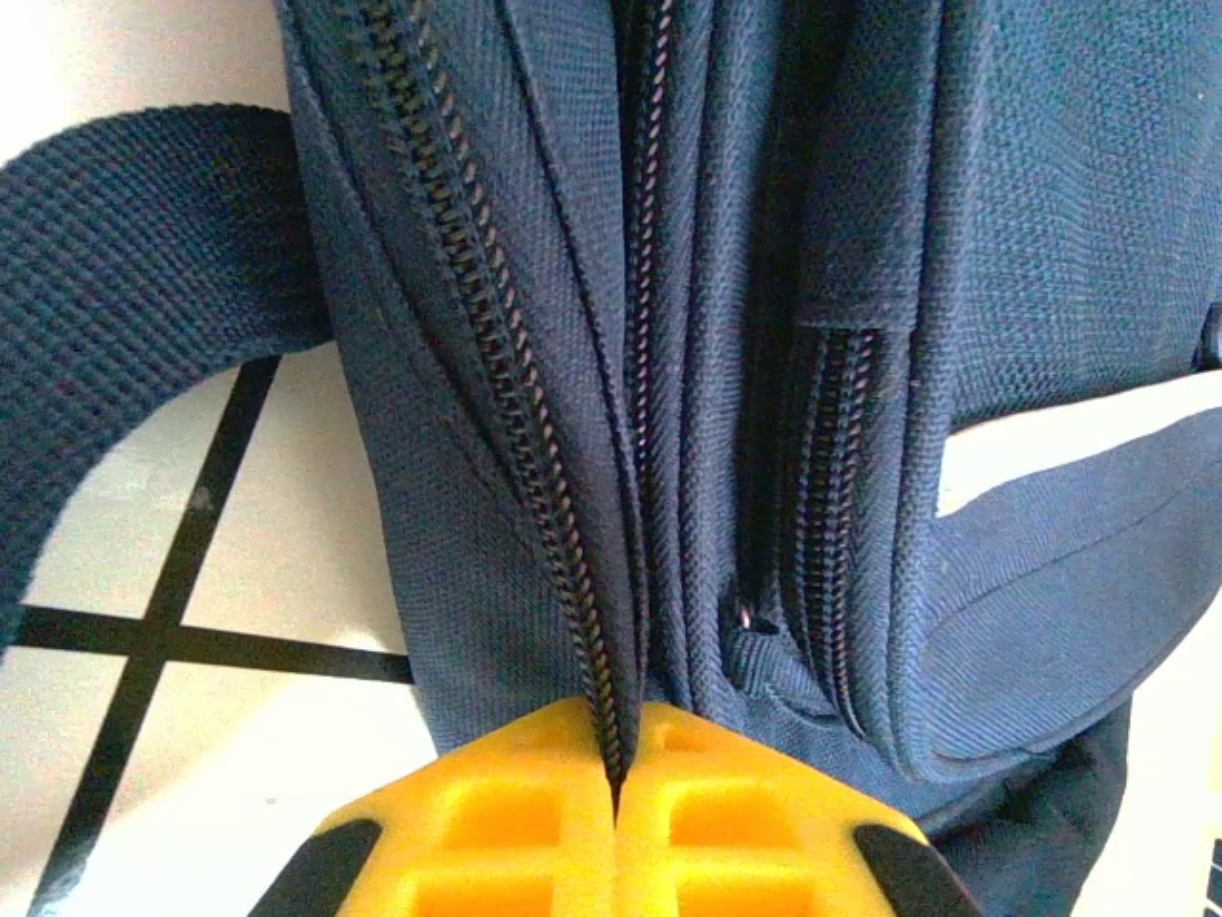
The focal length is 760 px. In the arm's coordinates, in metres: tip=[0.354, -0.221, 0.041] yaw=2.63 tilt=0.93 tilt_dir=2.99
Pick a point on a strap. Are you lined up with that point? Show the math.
Strap: at (159, 268)
Where the gripper would land if it went straight down: (531, 701)
Error right in the picture ≈ -0.039 m
Error up in the picture ≈ 0.056 m
Picture right, in the arm's axes = (cos(yaw), sin(yaw)) = (cos(2.63), sin(2.63)) = (-0.872, 0.490)
Picture up, in the arm's axes = (-sin(yaw), cos(yaw)) = (-0.490, -0.872)
Move = error right × picture right + error up × picture up = -0.039 × (-0.872, 0.490) + 0.056 × (-0.490, -0.872) = (0.007, -0.068) m
Target = tip + move = (0.354, -0.221) + (0.007, -0.068) = (0.361, -0.289) m
Distance to move = √(0.007² + (-0.068)²) = 0.068 m
Lined up (within 0.02 m)? 0.068 ≥ 0.02, so no
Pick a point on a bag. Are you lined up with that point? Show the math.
Bag: at (690, 281)
Where the gripper would land if it went straight down: (531, 701)
Error right in the picture ≈ 0.005 m
Error up in the picture ≈ 0.056 m
Picture right, in the arm's axes = (cos(yaw), sin(yaw)) = (cos(2.63), sin(2.63)) = (-0.872, 0.490)
Picture up, in the arm's axes = (-sin(yaw), cos(yaw)) = (-0.490, -0.872)
Move = error right × picture right + error up × picture up = 0.005 × (-0.872, 0.490) + 0.056 × (-0.490, -0.872) = (-0.032, -0.046) m
Target = tip + move = (0.354, -0.221) + (-0.032, -0.046) = (0.322, -0.267) m
Distance to move = √((-0.032)² + (-0.046)²) = 0.056 m
Lined up (within 0.02 m)? 0.056 ≥ 0.02, so no
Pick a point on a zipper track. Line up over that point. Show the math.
Zipper track: at (829, 415)
Where the gripper would land if it went straight down: (531, 701)
Error right in the picture ≈ 0.020 m
Error up in the picture ≈ 0.040 m
Picture right, in the arm's axes = (cos(yaw), sin(yaw)) = (cos(2.63), sin(2.63)) = (-0.872, 0.490)
Picture up, in the arm's axes = (-sin(yaw), cos(yaw)) = (-0.490, -0.872)
Move = error right × picture right + error up × picture up = 0.020 × (-0.872, 0.490) + 0.040 × (-0.490, -0.872) = (-0.037, -0.025) m
Target = tip + move = (0.354, -0.221) + (-0.037, -0.025) = (0.317, -0.246) m
Distance to move = √((-0.037)² + (-0.025)²) = 0.045 m
Lined up to begin with (within 0.02 m)? 0.045 ≥ 0.02, so no
